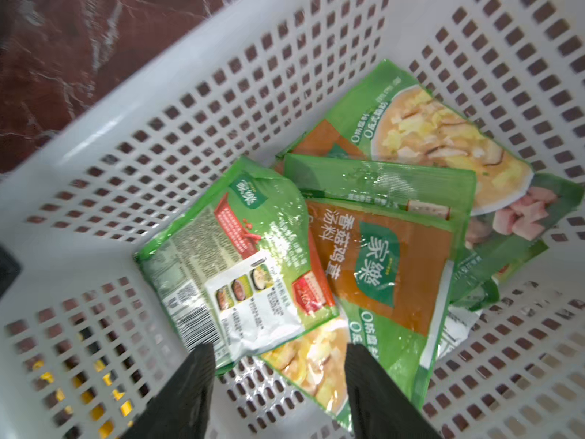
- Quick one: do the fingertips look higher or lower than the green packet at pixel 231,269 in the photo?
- Lower
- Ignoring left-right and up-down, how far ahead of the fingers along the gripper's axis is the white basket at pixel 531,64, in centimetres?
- 10.1 cm
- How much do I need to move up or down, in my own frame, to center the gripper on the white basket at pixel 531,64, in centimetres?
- 9.7 cm up
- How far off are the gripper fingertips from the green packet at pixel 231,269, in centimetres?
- 11.1 cm
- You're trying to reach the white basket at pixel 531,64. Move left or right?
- Right
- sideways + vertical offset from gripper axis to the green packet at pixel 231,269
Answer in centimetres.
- 3.9 cm left, then 3.7 cm down
